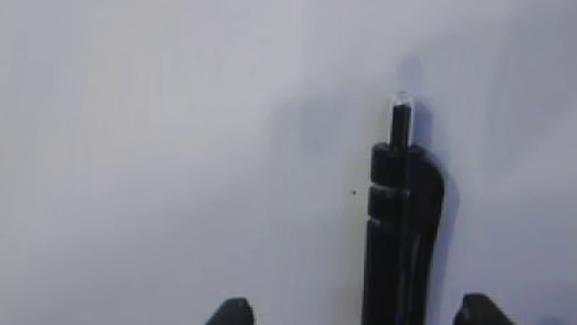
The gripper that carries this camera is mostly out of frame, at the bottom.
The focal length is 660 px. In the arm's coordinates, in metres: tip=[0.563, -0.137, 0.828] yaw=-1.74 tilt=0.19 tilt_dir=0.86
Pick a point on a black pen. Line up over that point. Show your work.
Black pen: at (395, 284)
Going straight down, the gripper lands at: (365, 255)
Error right in the picture ≈ 0.007 m
Error up in the picture ≈ -0.006 m
Picture right, in the arm's axes = (cos(yaw), sin(yaw)) = (cos(-1.74), sin(-1.74)) = (-0.168, -0.986)
Picture up, in the arm's axes = (-sin(yaw), cos(yaw)) = (0.986, -0.168)
Move = error right × picture right + error up × picture up = 0.007 × (-0.168, -0.986) + (-0.006) × (0.986, -0.168) = (-0.007, -0.006) m
Goal = tip + move = (0.563, -0.137) + (-0.007, -0.006) = (0.556, -0.143) m
Length of the move = √((-0.007)² + (-0.006)²) = 0.009 m
Lined up before the move (within 0.02 m)? 0.009 < 0.02, so yes
